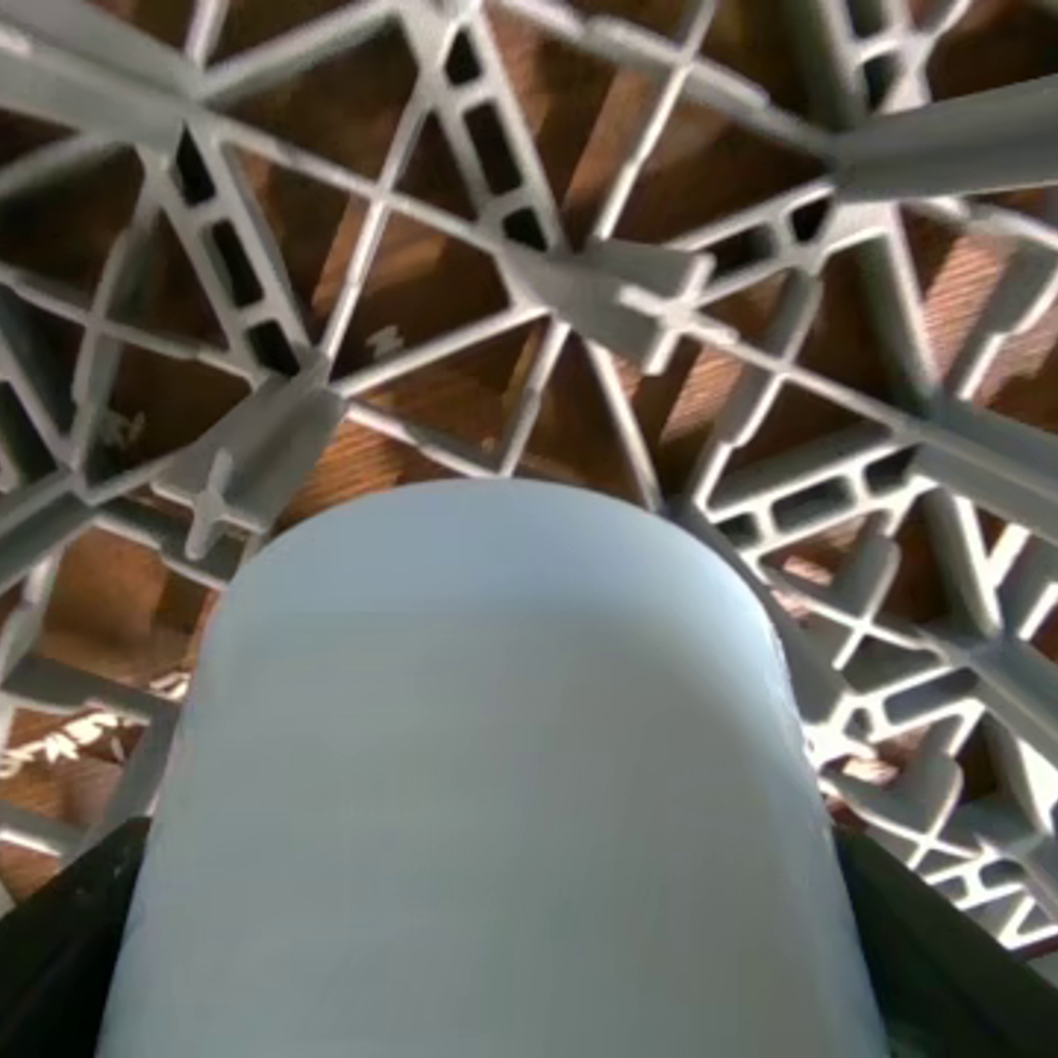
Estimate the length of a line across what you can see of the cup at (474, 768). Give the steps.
Real size ≈ 5.8 cm
Edge pixels: (168, 768), (809, 768)
Apparent size = 809 - 168 = 641 px
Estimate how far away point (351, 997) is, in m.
0.06
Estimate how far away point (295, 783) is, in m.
0.08
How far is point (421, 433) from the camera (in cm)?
17.9
